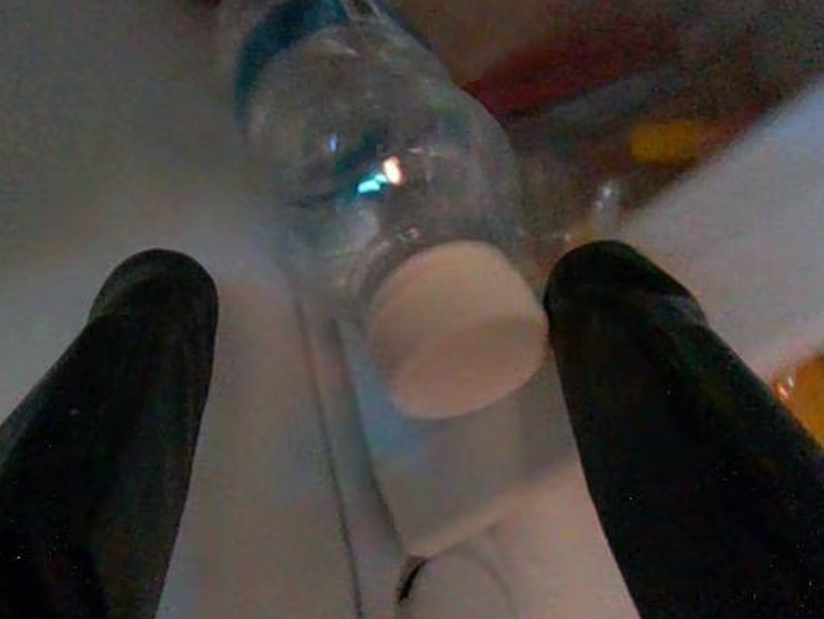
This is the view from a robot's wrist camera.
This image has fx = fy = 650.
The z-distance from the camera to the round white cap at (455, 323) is 4 inches.
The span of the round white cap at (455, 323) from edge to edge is 1 inch.
